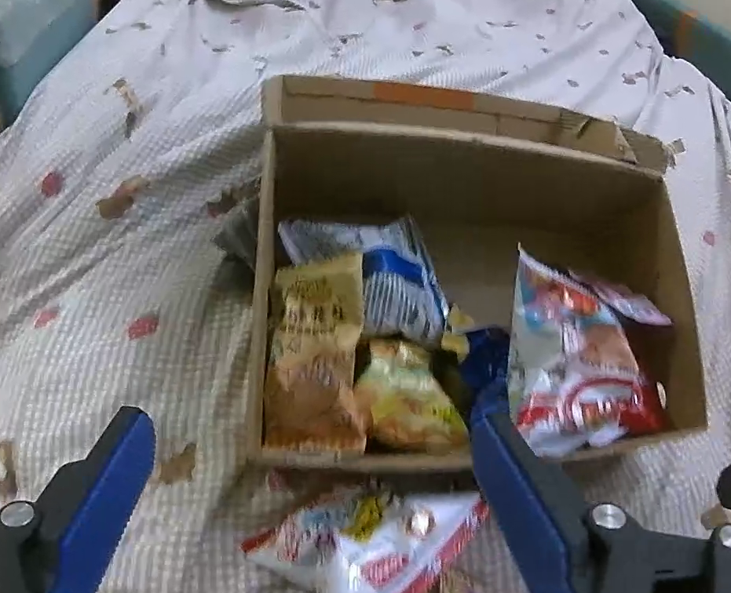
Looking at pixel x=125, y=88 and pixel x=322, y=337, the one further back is pixel x=125, y=88.
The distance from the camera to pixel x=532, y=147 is twenty-eight centimetres.
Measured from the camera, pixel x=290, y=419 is twenty-four centimetres away.
